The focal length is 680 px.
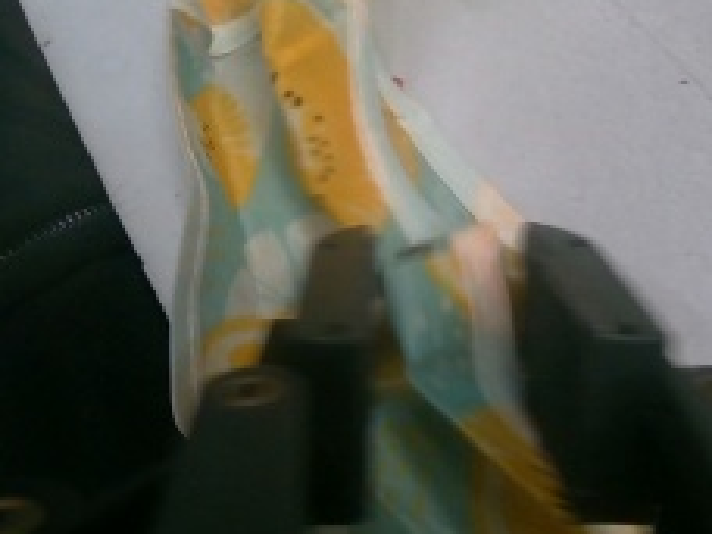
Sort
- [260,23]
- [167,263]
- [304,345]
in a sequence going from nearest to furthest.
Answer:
[304,345] → [260,23] → [167,263]

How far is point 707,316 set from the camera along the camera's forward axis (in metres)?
0.112

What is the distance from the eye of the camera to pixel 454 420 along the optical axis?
0.089 m

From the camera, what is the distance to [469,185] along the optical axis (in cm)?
11.0

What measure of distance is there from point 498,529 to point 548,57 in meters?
0.091

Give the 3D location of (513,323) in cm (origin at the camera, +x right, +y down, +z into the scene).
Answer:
(2.2, 0.8, 9.3)

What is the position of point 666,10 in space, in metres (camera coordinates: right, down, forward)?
(0.063, -0.052, 0.132)

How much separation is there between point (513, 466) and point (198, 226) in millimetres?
64

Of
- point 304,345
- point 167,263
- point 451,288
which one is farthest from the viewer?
point 167,263

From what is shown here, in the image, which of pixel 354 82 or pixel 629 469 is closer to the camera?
pixel 629 469

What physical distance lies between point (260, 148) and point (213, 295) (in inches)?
1.04

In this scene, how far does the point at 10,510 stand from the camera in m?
0.061

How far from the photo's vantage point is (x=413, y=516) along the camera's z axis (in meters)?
0.091

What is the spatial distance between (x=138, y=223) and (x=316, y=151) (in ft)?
0.188

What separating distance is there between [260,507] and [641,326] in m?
0.045

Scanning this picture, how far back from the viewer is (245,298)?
10.5 cm

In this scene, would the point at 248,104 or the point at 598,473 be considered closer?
the point at 598,473

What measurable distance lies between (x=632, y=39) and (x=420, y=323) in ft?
0.265

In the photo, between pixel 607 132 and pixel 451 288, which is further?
pixel 607 132

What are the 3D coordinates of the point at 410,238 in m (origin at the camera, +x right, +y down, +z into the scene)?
(0.008, -0.004, 0.098)

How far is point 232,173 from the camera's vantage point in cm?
11.4

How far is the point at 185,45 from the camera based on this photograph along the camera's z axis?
13.2 cm

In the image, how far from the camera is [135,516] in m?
0.063
